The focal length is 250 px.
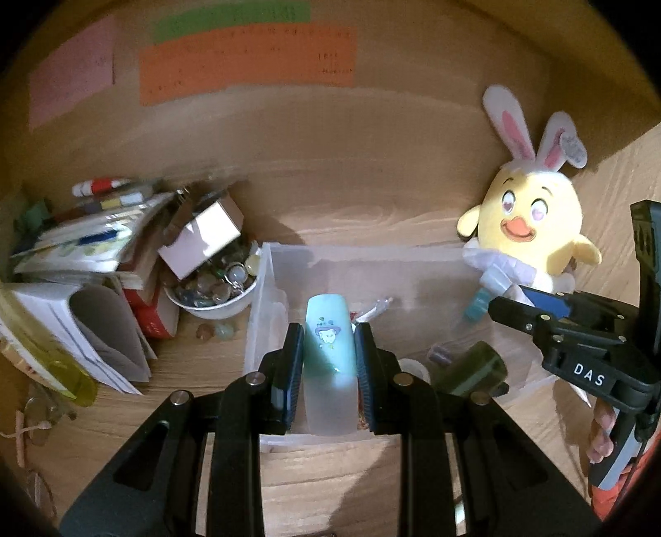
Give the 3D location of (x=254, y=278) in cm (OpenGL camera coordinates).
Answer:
(-7.0, -1.0, -22.7)

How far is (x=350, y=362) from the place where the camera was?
0.348 feet

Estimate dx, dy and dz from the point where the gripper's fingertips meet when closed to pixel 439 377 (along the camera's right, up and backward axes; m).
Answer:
(0.085, -0.051, -0.042)

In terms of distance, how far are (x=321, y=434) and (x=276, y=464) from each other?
0.097 metres

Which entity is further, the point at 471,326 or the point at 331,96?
the point at 471,326

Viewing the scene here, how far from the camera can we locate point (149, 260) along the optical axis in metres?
0.175

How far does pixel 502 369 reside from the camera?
14.8 centimetres

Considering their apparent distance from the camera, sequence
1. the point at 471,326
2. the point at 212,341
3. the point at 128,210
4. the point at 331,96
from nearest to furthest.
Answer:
the point at 128,210 → the point at 331,96 → the point at 212,341 → the point at 471,326

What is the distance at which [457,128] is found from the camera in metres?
0.249

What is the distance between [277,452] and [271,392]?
0.136 m

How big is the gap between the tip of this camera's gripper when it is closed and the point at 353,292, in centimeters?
14.0

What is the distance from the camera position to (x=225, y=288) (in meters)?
0.205

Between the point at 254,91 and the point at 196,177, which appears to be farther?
the point at 196,177

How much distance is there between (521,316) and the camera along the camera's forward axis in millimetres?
132

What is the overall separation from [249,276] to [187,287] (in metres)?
0.060

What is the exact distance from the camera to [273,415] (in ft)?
0.216

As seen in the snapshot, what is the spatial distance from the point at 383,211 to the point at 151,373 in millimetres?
324

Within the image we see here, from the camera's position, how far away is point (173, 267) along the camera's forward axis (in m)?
0.191

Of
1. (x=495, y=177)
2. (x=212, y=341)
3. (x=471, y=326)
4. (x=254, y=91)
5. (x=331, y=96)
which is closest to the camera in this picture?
(x=254, y=91)

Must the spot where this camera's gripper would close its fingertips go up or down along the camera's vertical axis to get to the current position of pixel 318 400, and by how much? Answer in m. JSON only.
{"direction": "down", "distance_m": 0.024}

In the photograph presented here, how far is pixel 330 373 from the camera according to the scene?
102mm

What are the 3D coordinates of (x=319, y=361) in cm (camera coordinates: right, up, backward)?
(-0.5, -4.1, -10.6)

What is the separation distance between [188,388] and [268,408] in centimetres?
17.6

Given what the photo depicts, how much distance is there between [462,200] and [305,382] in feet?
1.103

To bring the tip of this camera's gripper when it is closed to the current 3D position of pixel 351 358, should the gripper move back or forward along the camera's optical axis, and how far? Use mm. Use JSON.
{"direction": "back", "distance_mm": 23}

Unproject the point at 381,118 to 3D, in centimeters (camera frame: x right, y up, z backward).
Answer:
(5.4, 15.6, -23.0)

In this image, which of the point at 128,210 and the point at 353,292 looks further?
the point at 353,292
